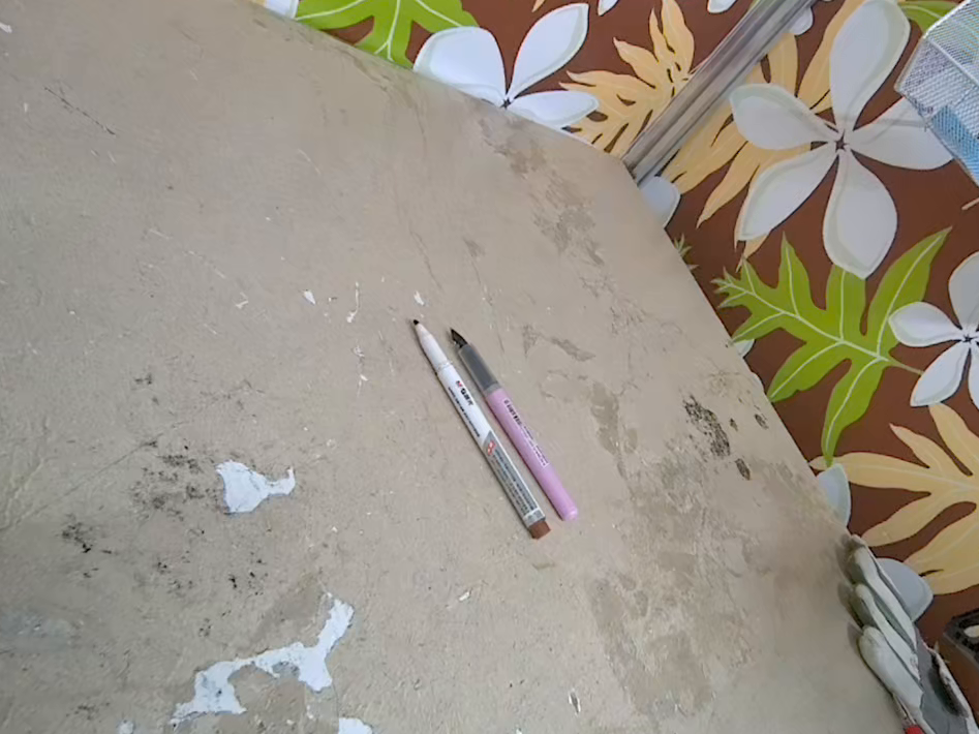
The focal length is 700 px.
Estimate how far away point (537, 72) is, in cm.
68.1
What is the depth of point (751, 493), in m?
0.569
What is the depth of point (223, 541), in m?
0.253
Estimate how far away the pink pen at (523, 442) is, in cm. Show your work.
Actual span ~ 12.2 cm
Opposite edges: (453, 330), (572, 519)
Span in pixels = sqrt((572 - 453)**2 + (519 - 330)**2) = 223 px
Depth = focal length * actual span / span in pixels = 700 * 12.2 / 223 = 38.3 cm
